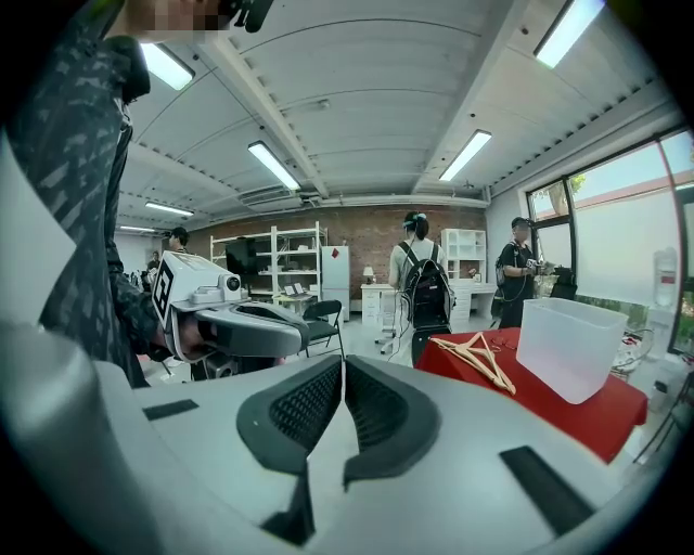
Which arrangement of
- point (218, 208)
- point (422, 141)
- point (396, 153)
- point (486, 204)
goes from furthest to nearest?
1. point (218, 208)
2. point (486, 204)
3. point (396, 153)
4. point (422, 141)

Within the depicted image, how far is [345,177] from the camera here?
3145 millimetres

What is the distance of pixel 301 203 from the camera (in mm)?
3887

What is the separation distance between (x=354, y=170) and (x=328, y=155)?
0.71m

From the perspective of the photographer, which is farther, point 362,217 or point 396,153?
point 362,217

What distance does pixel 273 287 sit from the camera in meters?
3.69

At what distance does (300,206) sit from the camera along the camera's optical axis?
4076 millimetres

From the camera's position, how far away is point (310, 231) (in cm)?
352.1

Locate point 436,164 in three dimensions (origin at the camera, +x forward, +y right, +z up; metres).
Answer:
(2.482, 1.751, 2.064)

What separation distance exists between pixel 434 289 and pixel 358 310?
3.08m

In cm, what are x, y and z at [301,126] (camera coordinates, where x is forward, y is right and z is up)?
(172.5, -54.2, 199.1)

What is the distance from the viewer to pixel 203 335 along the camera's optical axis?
126mm

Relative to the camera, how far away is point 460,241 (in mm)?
3336

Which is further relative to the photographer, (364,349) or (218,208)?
(218,208)

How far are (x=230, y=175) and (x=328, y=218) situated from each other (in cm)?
245.9

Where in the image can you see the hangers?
(477, 359)

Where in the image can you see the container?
[568, 347]

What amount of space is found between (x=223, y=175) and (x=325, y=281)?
3.12 m

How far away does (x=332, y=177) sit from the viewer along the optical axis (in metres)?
3.15
